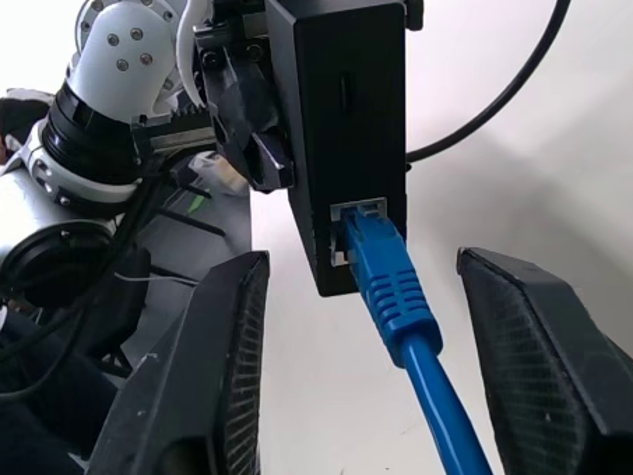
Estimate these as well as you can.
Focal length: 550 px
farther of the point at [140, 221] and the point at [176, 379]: the point at [140, 221]
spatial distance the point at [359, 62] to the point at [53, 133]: 9.1 in
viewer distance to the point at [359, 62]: 4.3 in
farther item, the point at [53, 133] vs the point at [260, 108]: the point at [53, 133]
